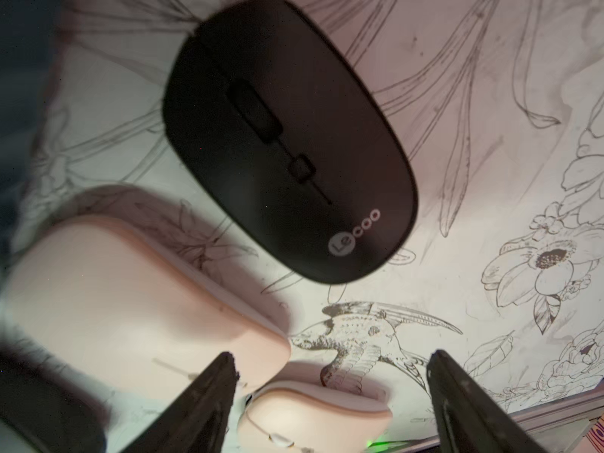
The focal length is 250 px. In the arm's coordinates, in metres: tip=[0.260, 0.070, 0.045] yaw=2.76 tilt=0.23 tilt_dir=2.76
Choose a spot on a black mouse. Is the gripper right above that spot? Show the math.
Black mouse: pixel (290, 145)
Spot straight below the gripper: (314, 288)
Offset right in the picture: about -0.009 m
Offset up in the picture: about 0.073 m
Picture right, in the arm's axes = (cos(yaw), sin(yaw)) = (cos(2.76), sin(2.76)) = (-0.928, 0.372)
Picture up, in the arm's axes = (-sin(yaw), cos(yaw)) = (-0.372, -0.928)
Move = offset right * picture right + offset up * picture up = -0.009 * (-0.928, 0.372) + 0.073 * (-0.372, -0.928) = (-0.019, -0.071) m
New position = tip + move = (0.260, 0.070) + (-0.019, -0.071) = (0.241, -0.001) m
Distance to move = sqrt((-0.019)^2 + (-0.071)^2) = 0.073 m
Lined up (within 0.02 m)? 0.073 >= 0.02, so no
